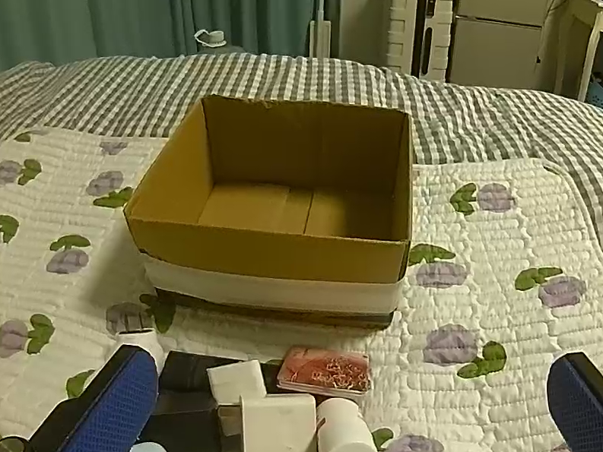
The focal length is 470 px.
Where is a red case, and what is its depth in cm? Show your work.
Position in the image: (324, 371)
Opposite edges: (278, 368), (370, 377)
Size in the image = sqrt((370 - 278)^2 + (377 - 368)^2) = 92 px
True size: about 6.9 cm
Distance = focal length * true size / size in the image = 470 * 6.9 / 92 = 35.2 cm
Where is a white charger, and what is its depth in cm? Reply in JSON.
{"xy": [278, 428], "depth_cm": 28.6}
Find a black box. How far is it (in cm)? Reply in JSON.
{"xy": [184, 430], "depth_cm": 27.9}
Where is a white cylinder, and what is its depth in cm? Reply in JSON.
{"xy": [347, 440], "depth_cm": 26.1}
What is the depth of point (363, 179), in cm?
51.3
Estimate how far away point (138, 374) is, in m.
0.10
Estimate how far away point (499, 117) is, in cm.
67.3
